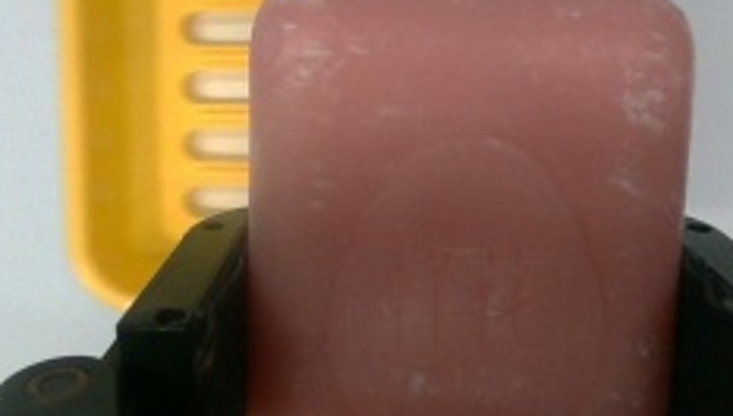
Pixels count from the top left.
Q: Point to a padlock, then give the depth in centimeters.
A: I can't answer that: there isn't a padlock in the photo.
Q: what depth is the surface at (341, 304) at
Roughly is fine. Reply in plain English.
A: About 7 cm from the camera.
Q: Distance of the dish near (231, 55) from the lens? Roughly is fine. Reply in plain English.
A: It's roughly 21 cm from the lens.
